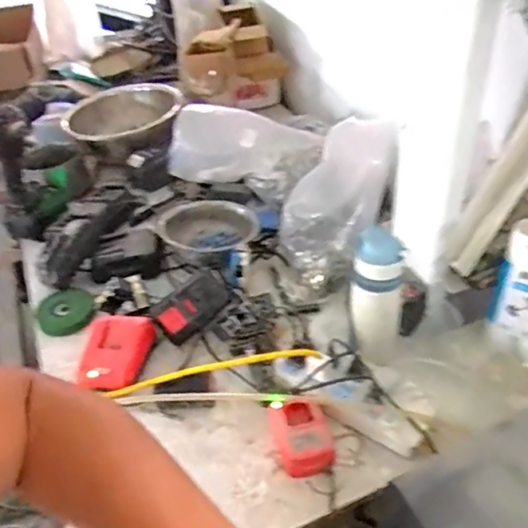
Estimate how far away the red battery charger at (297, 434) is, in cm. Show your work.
Opposite edges: (295, 400), (310, 476)
Real size ≈ 10.1 cm
Apparent size = √((310 − 295)² + (476 − 400)²) = 77 px
Focal length ≈ 550 px
Depth = focal length × real size / apparent size = 550 × 10.1 / 77 = 72.1 cm
